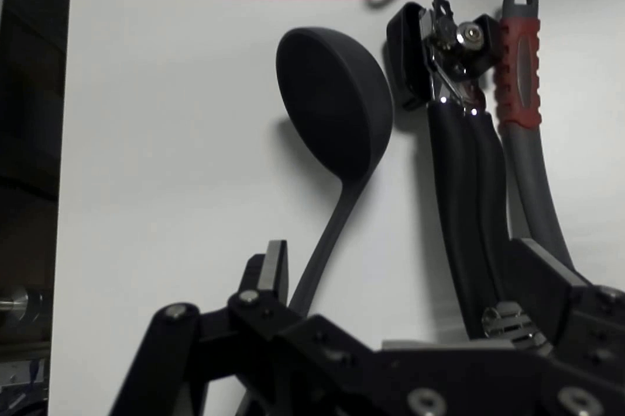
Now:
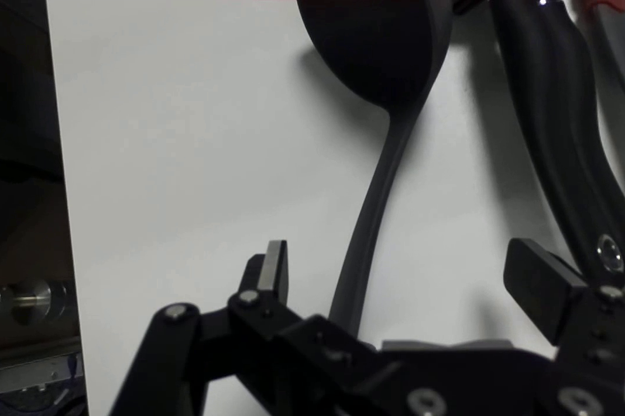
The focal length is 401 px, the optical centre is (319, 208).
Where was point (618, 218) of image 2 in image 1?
[508, 296]
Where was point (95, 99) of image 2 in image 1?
[96, 134]
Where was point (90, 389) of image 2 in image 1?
[51, 394]
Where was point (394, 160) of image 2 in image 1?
[337, 226]
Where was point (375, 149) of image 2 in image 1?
[327, 212]
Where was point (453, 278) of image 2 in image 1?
[378, 329]
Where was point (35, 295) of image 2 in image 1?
[13, 301]
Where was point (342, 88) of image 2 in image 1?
[308, 155]
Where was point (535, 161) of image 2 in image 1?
[445, 243]
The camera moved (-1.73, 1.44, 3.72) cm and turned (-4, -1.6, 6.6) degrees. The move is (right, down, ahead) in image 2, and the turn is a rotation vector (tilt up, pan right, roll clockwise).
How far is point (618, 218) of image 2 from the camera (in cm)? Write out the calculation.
Same point in image 1: (508, 296)
Lens distortion: small
Corrected for the turn = (508, 296) rotated by (4, 1.6, -6.6) degrees = (527, 245)
Disparity in x = 527 − 618 = -91 px
Pixels from centre = 527 − 319 = 208 px
Depth = (focal length × move right − pixels from centre × move ahead) / disparity = (401 × (-1.73) − 208 × 3.72) / (-91) = (-693.73 − 773.76) / (-91) = -1467.49 / (-91) = 16.1 cm
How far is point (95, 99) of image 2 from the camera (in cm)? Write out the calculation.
Same point in image 1: (96, 134)
Lens distortion: small
Corrected for the turn = (96, 134) rotated by (4, 1.6, -6.6) degrees = (99, 132)
Disparity in y = 132 − 99 = 33 px
Pixels from centre = 132 − 208 = -76 px
Depth = (focal length × move down − pixels from centre × move ahead) / disparity = (401 × 1.44 − (-76) × 3.72) / 33 = (577.44 − (-282.72)) / 33 = 860.16 / 33 = 26.1 cm
